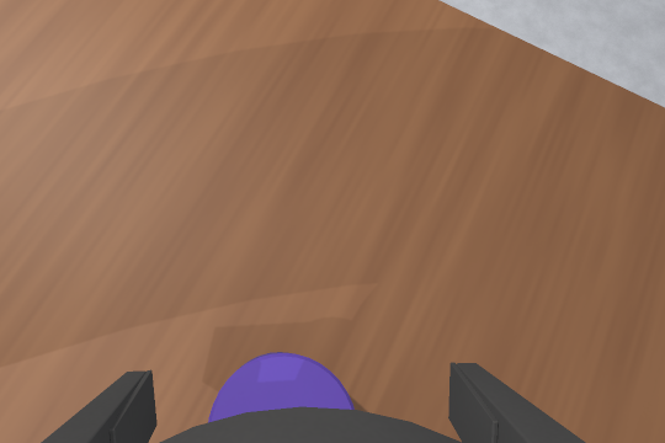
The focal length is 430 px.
Prompt: In a straight line, how far is the cylinder from the fingertips? No need to be exact.
Response: 6 mm

Prompt: In this wrist-cam shot, is pixel (x=426, y=279) right of the fingers?
Response: yes

Prompt: Are the gripper fingertips closer than 300 mm to pixel (x=604, y=230)?
Response: yes

Prompt: Aligning with pixel (x=357, y=195). Lateral correction? Vertical correction? No need to be exact.
Response: 23 mm to the right, 48 mm up

Prompt: How far should I advance the hand so its fingertips are level with pixel (x=426, y=279)? No need to be exact.
Response: 47 mm

Prompt: How much up-down offset separates pixel (x=426, y=279) from the TCP's approach line in the tool frame? No need to be exact.
Response: 18 mm up

Prompt: Along the approach vector, what's the offset from the TCP to pixel (x=357, y=195)? No need to be exact.
Response: 60 mm

